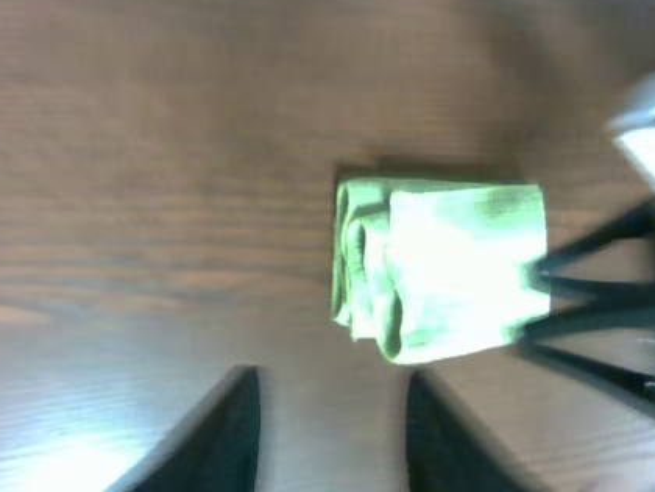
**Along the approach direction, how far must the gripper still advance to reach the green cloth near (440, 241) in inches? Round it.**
About 9 inches

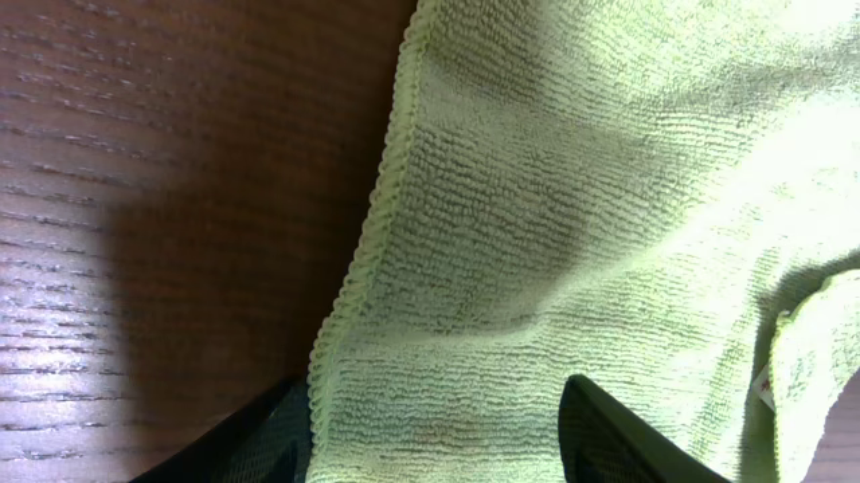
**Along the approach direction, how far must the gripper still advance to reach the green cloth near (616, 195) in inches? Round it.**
About 2 inches

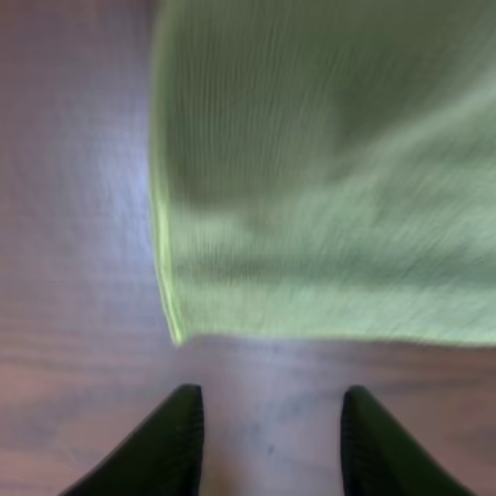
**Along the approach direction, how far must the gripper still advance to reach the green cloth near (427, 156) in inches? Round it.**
About 2 inches

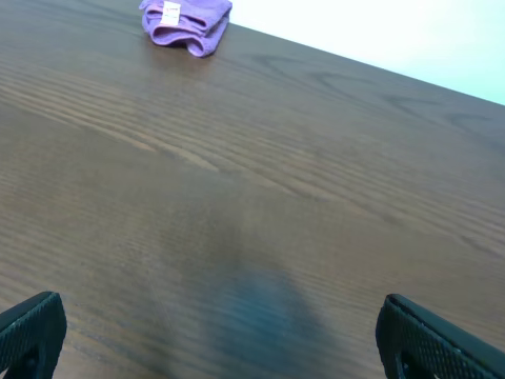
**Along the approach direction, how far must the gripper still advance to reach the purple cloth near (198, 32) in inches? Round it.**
About 16 inches

